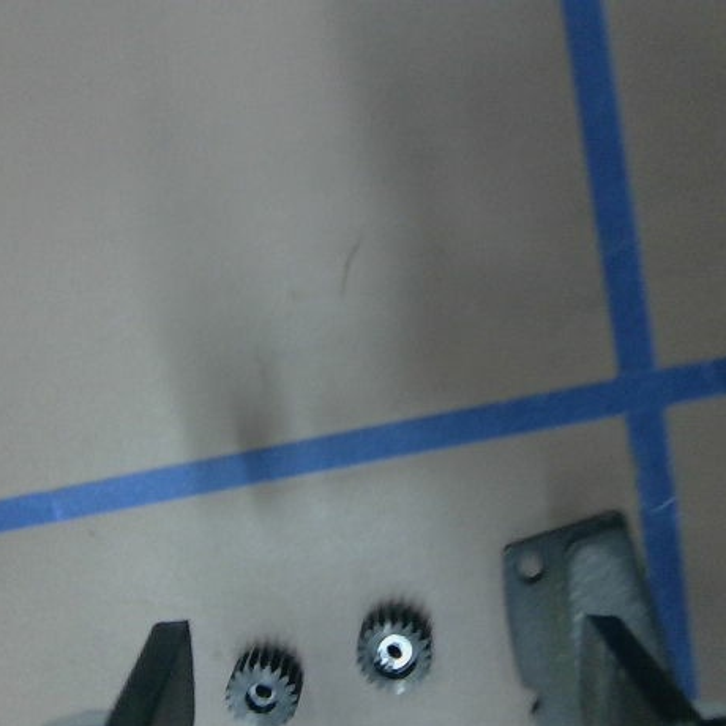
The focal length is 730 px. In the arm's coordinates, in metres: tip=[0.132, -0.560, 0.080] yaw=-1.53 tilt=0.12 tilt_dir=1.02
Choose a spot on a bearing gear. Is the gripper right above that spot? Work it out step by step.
Bearing gear: pixel (393, 643)
Where the gripper would land: (390, 547)
Offset right in the image ≈ 0.000 m
Offset up in the image ≈ -0.030 m
Image right, in the arm's axes = (cos(yaw), sin(yaw)) = (cos(-1.53), sin(-1.53)) = (0.041, -0.999)
Image up, in the arm's axes = (-sin(yaw), cos(yaw)) = (0.999, 0.041)
Move = offset right * image right + offset up * image up = 0.000 * (0.041, -0.999) + (-0.030) * (0.999, 0.041) = (-0.030, -0.001) m
Target = tip + move = (0.132, -0.560) + (-0.030, -0.001) = (0.102, -0.561) m
Distance to move = sqrt((-0.030)^2 + (-0.001)^2) = 0.030 m
Lined up (within 0.02 m)? 0.030 >= 0.02, so no
